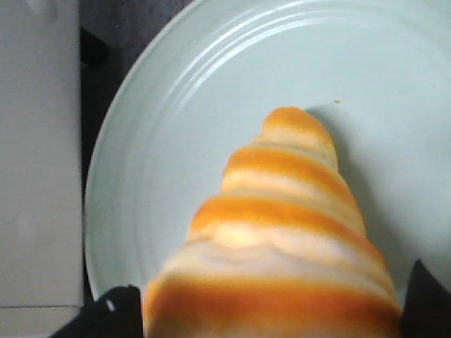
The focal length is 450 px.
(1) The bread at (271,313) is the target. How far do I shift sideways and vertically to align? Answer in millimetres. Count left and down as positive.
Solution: +1, -5
